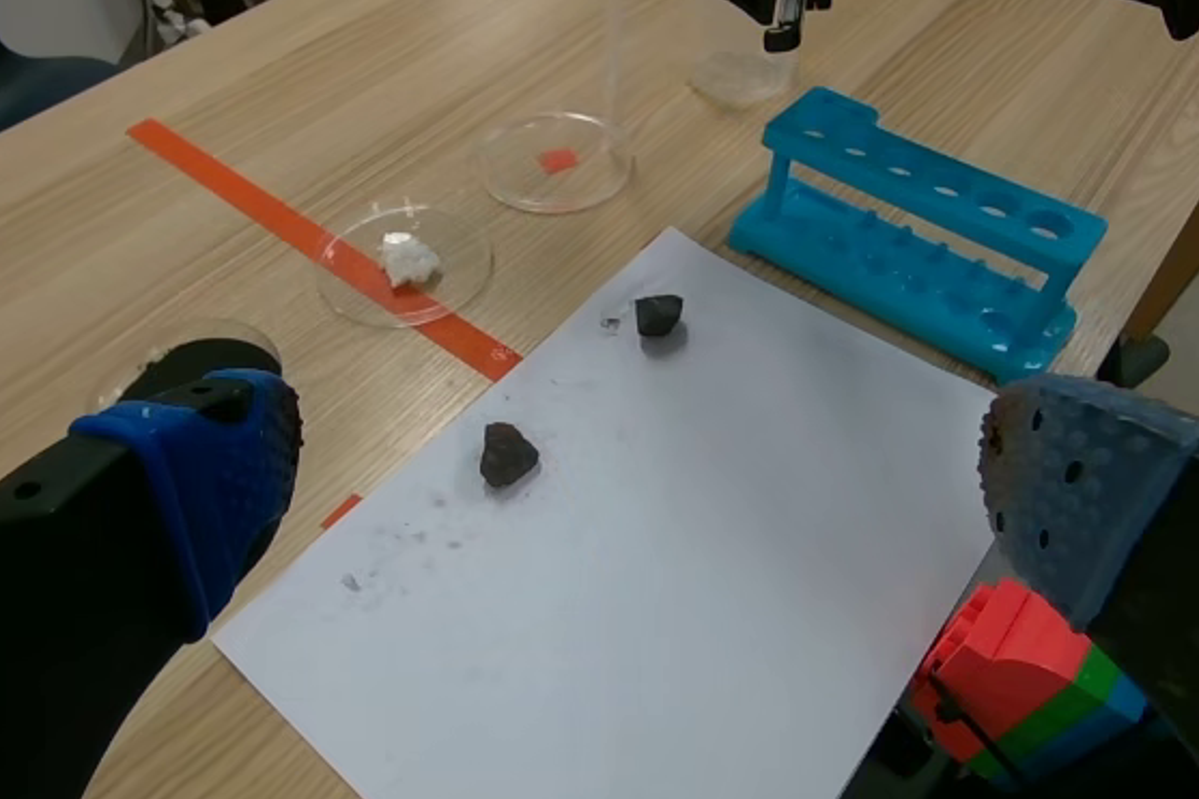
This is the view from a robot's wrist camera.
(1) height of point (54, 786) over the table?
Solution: 9.0 inches
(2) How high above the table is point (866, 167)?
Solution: 2.9 inches
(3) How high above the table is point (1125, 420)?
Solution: 9.4 inches
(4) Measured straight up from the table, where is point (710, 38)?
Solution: 1.5 inches
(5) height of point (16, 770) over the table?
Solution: 9.2 inches
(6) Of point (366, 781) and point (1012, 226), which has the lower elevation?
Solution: point (366, 781)
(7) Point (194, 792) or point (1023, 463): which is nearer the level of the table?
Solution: point (194, 792)
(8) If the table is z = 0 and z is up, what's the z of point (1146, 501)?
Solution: 9.3 inches
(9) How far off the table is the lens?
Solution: 12.0 inches
